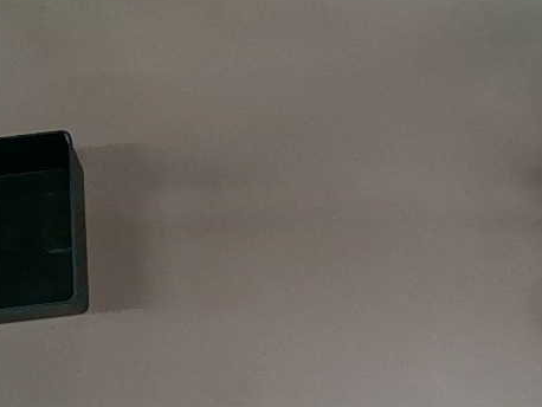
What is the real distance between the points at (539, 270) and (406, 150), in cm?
25.7
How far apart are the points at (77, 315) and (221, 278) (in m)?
0.21
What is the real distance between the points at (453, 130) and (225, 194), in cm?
35.8
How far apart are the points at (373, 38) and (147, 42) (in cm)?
35.5
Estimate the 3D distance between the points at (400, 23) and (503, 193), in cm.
32.0
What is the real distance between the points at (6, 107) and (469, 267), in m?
0.73
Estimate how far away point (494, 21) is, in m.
1.22
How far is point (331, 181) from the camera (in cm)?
113.3
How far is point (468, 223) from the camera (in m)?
1.11
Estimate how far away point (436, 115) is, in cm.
117.2
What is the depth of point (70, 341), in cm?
106.1
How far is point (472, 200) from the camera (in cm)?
112.5
